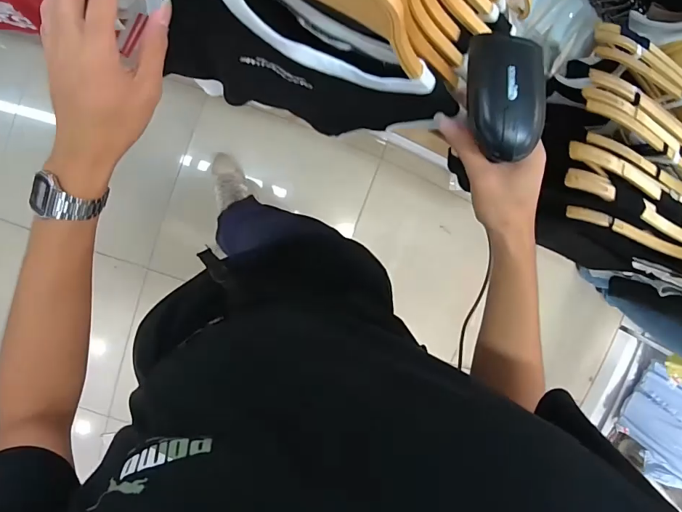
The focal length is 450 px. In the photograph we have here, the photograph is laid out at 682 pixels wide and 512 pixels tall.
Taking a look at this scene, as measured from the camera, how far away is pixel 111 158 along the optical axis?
271 millimetres

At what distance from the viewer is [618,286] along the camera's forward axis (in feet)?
3.152

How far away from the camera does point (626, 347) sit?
5.694 ft

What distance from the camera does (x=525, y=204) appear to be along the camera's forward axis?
364 millimetres

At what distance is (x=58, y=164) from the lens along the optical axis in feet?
0.859

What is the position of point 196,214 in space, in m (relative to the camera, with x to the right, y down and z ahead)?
(-0.409, -0.121, 1.220)

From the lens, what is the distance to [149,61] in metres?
0.263

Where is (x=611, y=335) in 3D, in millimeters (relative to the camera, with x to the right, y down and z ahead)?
(1286, 339, 1784)

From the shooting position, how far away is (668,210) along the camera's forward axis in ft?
1.396

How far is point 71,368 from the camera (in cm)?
32.3

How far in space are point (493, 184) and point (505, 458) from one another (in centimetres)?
28.9

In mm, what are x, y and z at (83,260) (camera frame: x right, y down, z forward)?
(-195, 2, 299)

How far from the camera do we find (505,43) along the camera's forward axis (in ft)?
1.039
